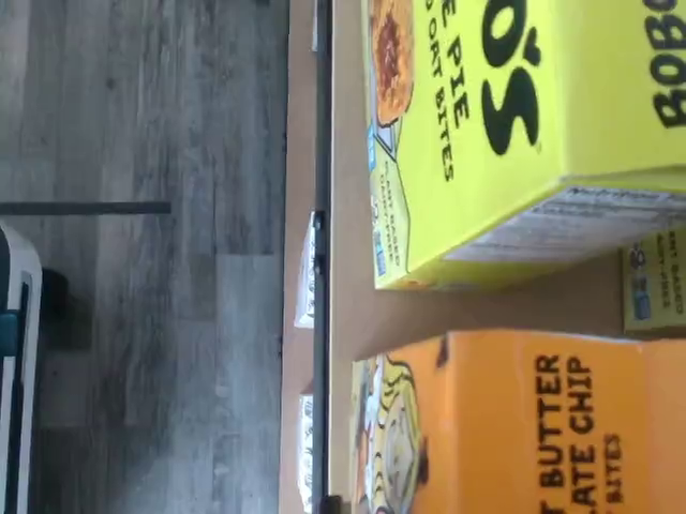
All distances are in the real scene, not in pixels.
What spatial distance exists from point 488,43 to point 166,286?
2.833 ft

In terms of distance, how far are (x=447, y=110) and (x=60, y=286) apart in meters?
0.827

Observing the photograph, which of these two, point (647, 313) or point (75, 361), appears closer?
point (647, 313)

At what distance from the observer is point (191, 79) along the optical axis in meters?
1.018

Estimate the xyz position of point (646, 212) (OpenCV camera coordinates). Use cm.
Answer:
(6.3, -1.2, 13.9)

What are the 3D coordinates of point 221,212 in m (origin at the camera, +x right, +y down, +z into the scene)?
(-0.199, -0.085, 0.983)

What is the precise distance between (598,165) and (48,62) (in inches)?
41.84

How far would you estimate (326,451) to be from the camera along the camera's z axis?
26.1 cm

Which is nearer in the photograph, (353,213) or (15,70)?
(353,213)

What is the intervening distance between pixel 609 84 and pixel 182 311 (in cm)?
88.5

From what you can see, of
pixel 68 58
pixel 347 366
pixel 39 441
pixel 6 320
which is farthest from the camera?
pixel 68 58

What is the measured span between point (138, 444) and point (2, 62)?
615 mm

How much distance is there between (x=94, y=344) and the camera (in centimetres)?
92.4

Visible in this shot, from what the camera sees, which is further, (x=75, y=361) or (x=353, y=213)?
(x=75, y=361)

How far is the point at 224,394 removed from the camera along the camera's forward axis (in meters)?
0.931

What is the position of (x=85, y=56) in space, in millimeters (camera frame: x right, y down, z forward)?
(-413, -329, 1008)

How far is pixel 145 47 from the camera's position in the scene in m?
1.021

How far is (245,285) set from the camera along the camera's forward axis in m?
0.965

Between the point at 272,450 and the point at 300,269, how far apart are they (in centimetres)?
26.6

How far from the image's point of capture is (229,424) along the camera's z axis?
92.3cm

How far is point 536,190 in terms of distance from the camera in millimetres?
128

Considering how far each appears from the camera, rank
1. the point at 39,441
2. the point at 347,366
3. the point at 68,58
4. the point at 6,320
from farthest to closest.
the point at 68,58, the point at 39,441, the point at 6,320, the point at 347,366

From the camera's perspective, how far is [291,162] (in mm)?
936
